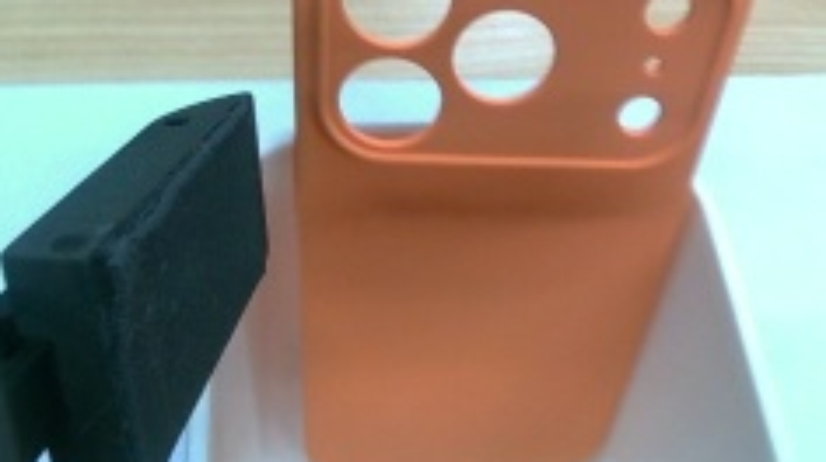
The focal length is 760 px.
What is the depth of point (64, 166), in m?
0.240
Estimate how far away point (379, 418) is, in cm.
18.1
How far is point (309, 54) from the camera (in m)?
0.113
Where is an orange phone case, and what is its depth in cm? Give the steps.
Position in the image: (491, 225)
Edges: (295, 176), (691, 176)
Size in the image = 691 - 295 = 396 px
Physical size: about 7.4 cm
Distance = focal length * physical size / size in the image = 760 * 7.4 / 396 = 14.2 cm
